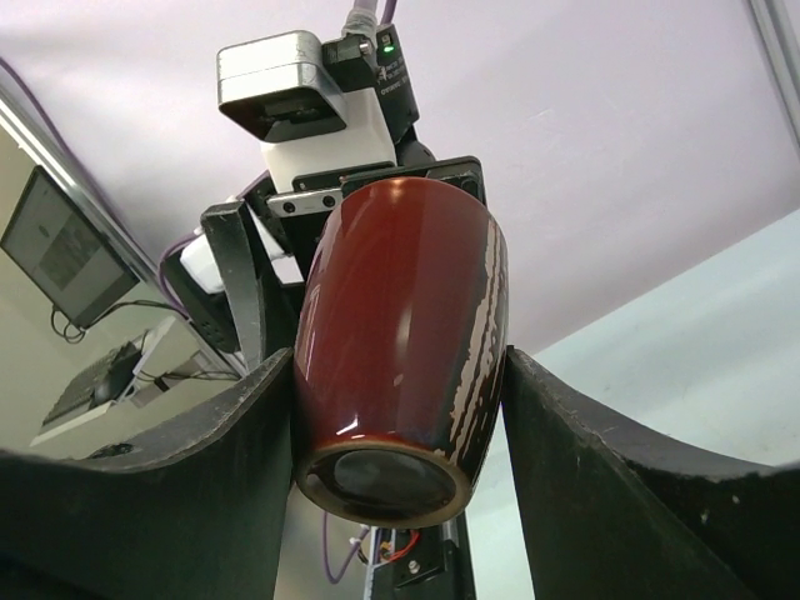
Tell me the distance from the viewpoint to the red mug.
[A] 47.4cm [B] 6.0cm [C] 12.0cm [D] 23.8cm
C
More than 2cm wide: is that true of the red mug?
[A] Yes [B] No
A
Give me a length estimate for the red mug.
[A] 17.0cm [B] 9.9cm
B
